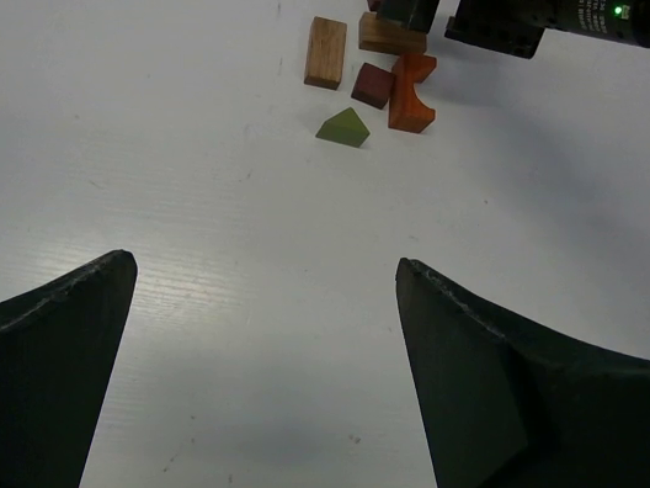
Moving forward 10 inches along where it's aimed, does the hand stay short of the olive-green triangle at [346, 130]? (yes/no)
no
Which way is the reddish-brown cube at [373, 86] from the fingertips, left or right, and how far?
right by 3.2 inches
What left-right shift would put the TCP in line with the light brown rectangle at [326, 33]?
right by 1.6 inches
Side of the olive-green triangle at [346, 130] with respect to the end effector: left or right?
right
